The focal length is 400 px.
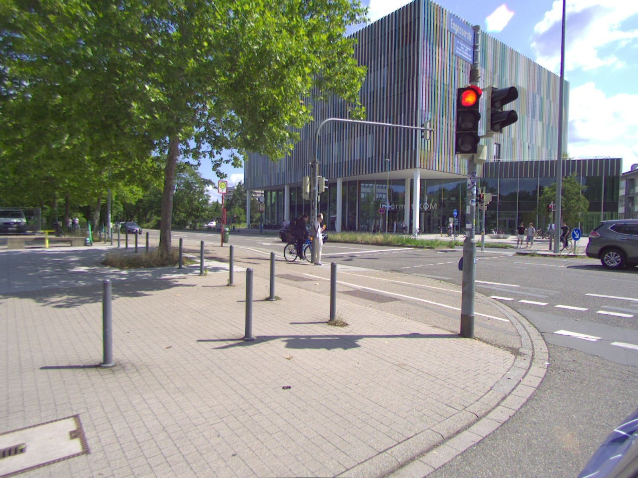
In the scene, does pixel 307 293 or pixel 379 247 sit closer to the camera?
pixel 307 293

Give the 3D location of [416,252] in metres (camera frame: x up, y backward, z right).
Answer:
(-0.66, -20.50, 4.97)

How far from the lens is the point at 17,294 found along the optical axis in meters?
7.13

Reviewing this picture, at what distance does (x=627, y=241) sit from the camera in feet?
44.4

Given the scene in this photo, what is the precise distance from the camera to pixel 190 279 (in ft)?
29.2

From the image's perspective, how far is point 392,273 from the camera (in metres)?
12.5

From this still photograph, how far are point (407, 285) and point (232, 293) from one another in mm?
4335

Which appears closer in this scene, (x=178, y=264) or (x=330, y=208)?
(x=178, y=264)

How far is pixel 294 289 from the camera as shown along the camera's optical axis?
25.9ft

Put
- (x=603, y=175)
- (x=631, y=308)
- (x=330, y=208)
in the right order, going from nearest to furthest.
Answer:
(x=631, y=308)
(x=603, y=175)
(x=330, y=208)

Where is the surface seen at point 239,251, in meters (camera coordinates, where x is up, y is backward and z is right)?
(-0.53, -16.76, -3.40)

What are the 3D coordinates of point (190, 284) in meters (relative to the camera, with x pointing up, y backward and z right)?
(-0.93, -8.40, -2.75)

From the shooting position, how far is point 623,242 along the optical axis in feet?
44.6

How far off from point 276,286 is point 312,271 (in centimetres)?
357

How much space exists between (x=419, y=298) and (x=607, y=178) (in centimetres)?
5762

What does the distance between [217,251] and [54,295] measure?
9060 millimetres

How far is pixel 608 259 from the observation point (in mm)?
13985

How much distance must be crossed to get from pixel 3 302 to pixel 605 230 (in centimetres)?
1716

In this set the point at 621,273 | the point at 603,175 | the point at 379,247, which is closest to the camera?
the point at 621,273

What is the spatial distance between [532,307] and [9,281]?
10911 millimetres

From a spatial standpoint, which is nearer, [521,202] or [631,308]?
[631,308]

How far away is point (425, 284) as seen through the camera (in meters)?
10.0

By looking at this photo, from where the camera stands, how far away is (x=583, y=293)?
8941 millimetres
